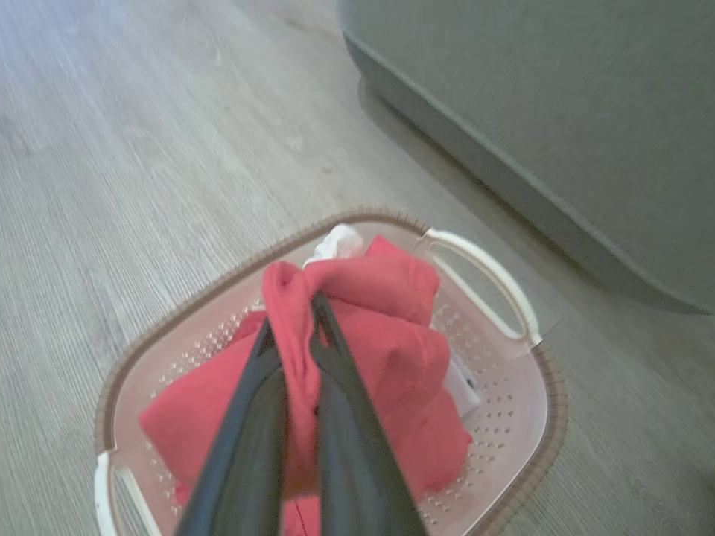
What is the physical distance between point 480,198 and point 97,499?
20.47 inches

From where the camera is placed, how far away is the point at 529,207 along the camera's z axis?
42.5cm

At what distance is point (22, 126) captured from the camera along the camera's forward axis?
49.5 centimetres

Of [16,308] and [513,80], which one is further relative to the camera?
[16,308]

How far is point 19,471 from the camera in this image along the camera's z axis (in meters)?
0.327

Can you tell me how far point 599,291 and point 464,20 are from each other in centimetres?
36.3

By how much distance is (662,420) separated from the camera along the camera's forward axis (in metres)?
0.437

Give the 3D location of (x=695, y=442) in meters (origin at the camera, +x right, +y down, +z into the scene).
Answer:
(0.374, 0.194, 0.432)

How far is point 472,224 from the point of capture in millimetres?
512

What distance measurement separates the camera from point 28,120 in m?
0.500

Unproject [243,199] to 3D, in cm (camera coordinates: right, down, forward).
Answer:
(-15.9, -9.6, 48.6)

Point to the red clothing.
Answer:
[388,349]

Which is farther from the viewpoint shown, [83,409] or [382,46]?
[382,46]

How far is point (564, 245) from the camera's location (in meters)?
0.429

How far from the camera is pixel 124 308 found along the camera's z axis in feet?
1.332

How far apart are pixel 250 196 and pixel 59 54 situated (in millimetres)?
487

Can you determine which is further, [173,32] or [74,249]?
[173,32]

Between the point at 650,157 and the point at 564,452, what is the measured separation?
0.995 feet
